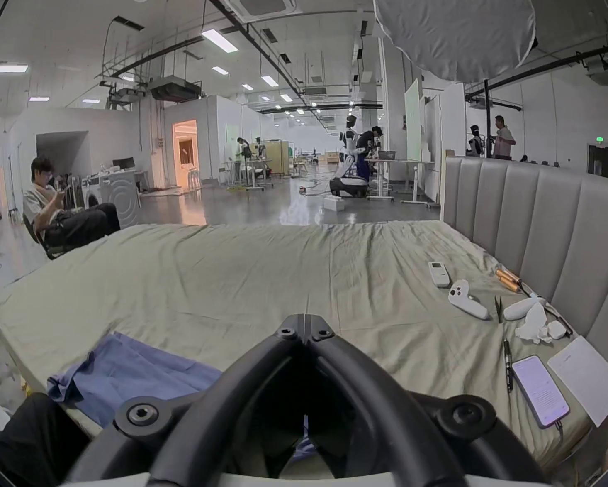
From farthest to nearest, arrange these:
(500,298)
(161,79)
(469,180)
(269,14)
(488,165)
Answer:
(161,79) > (269,14) > (469,180) > (488,165) > (500,298)

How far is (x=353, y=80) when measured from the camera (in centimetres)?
618.4

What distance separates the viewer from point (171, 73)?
5.377m

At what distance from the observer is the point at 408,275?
2.210 ft

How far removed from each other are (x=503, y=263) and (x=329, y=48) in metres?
8.176

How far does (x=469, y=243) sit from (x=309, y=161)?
21.354ft

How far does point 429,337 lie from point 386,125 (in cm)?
603.7

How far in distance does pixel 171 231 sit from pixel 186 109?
733.6 cm

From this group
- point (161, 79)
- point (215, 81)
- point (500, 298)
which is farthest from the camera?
point (215, 81)

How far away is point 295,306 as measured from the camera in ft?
1.902

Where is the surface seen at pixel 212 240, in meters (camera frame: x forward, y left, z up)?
(1.043, 0.422, 0.009)

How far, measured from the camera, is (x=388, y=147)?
17.519 ft

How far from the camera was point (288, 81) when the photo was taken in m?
6.430

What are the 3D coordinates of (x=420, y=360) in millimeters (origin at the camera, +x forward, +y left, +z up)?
(379, -217, -228)

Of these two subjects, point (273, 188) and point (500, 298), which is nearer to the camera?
point (500, 298)

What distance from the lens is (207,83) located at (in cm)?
625.5

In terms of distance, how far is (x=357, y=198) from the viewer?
13.826 feet

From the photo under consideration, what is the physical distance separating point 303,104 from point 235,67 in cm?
265.5

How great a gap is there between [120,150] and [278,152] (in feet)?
17.317

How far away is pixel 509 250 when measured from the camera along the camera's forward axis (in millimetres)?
583

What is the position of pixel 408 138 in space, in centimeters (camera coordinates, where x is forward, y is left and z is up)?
(391.9, -202.6, 198.0)

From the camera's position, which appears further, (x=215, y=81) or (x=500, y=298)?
(x=215, y=81)

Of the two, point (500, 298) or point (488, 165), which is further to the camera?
point (488, 165)
